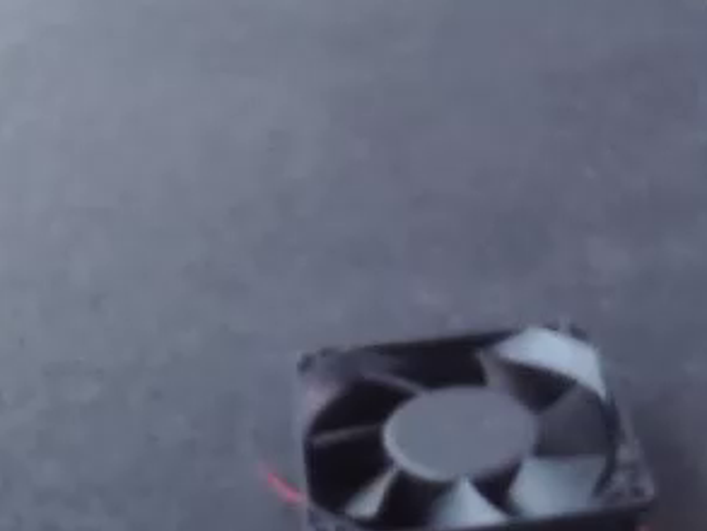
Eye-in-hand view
### Compute the depth of the fan at (474, 467) in camera coordinates. Reply in plain English.
The camera is separated from the fan at (474, 467) by 36.1 cm.

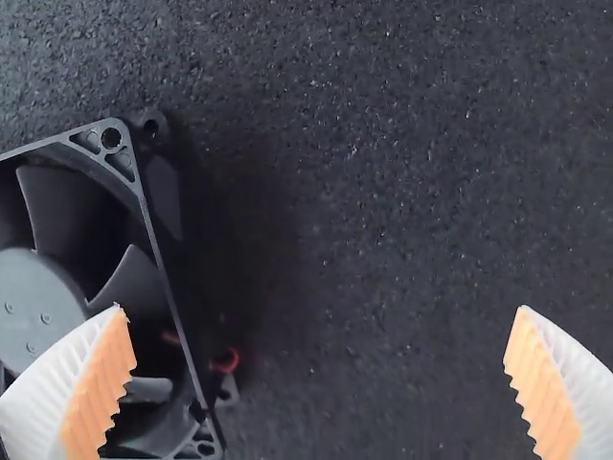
### Compute the depth of the point at (576, 302) in camera coordinates. Reply in plain English.
The camera is separated from the point at (576, 302) by 15.0 cm.

